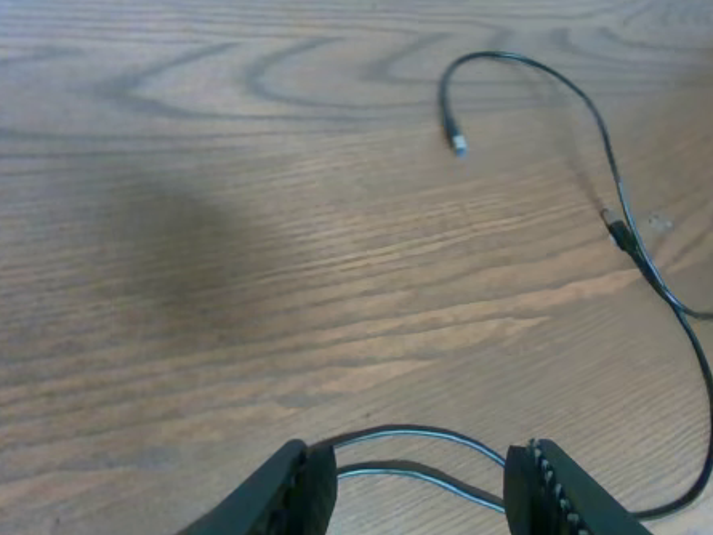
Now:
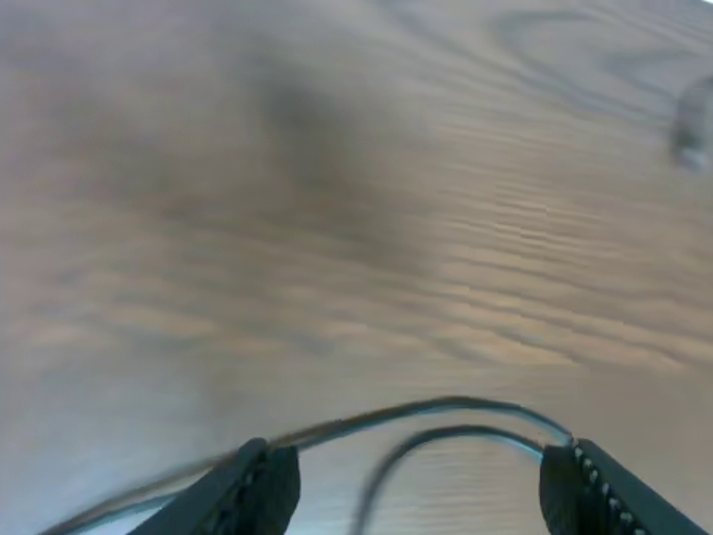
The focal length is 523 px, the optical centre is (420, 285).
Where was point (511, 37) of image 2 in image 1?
[259, 85]
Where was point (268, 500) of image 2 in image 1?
on the gripper
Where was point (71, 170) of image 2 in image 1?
out of view
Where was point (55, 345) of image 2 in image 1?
out of view
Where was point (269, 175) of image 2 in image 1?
[45, 312]
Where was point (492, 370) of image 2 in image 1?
[349, 403]
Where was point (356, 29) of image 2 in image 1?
[92, 135]
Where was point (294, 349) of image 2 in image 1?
[132, 473]
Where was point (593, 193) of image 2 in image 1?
[392, 197]
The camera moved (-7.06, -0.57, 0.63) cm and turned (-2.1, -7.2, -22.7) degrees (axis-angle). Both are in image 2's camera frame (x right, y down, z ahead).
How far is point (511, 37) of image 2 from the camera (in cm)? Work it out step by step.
Match in image 1: (259, 85)
Lens distortion: small
With the camera's turn undone = (259, 85) rotated by (2.1, 7.2, 22.7) degrees = (417, 33)
Parallax in x = 417 − 511 = -94 px
Pixels from centre = 417 − 420 = -3 px
Depth = (focal length × move right − pixels from centre × move ahead) ÷ parallax = (523 × (-7.06) − (-3) × 0.63) ÷ (-94) = (-3692.38 − (-1.89)) ÷ (-94) = -3690.49 ÷ (-94) = 39.3 cm
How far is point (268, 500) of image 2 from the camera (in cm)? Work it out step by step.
Match in image 1: it moves with the camera, so can't triangulate
Depth by eye ≈ 7.3 cm
